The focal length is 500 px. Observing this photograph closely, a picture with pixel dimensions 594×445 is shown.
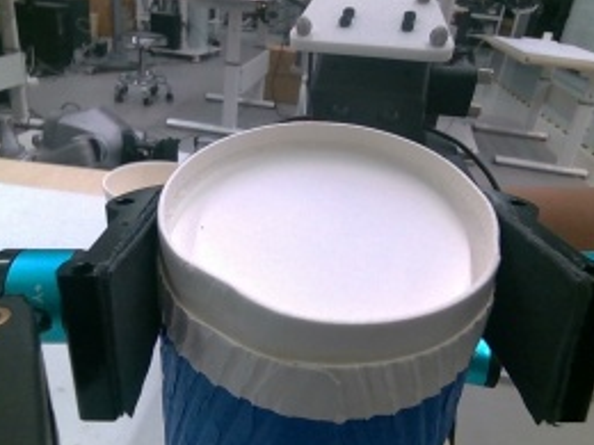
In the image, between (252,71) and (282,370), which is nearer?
(282,370)

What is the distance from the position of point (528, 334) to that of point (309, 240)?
40mm

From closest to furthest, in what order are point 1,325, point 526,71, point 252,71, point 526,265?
point 1,325
point 526,265
point 252,71
point 526,71

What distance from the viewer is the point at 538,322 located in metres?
0.082

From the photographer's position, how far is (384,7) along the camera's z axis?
17.2 centimetres

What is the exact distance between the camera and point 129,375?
0.079 meters

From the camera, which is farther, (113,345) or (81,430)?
(81,430)

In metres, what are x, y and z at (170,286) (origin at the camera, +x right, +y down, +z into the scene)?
(-0.021, 0.011, 0.081)

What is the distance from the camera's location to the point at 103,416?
7.7 centimetres

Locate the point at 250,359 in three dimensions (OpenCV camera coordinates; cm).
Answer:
(-0.7, 2.0, 7.1)

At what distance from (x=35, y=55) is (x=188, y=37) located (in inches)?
54.60

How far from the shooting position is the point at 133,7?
13.505ft

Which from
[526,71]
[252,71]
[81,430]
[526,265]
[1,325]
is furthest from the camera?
[526,71]

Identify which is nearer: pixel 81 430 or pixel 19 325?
pixel 19 325

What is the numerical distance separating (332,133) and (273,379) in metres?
0.063

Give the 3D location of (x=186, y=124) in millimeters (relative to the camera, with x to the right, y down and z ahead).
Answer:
(-625, -553, 2751)

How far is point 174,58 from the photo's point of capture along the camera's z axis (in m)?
4.607

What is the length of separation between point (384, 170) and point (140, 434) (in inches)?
9.23

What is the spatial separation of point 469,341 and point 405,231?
23 millimetres

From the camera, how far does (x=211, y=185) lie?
0.099m

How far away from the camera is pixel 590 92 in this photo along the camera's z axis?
292.3 cm

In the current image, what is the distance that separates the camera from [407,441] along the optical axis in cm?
7.8

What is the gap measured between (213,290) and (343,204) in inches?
1.41
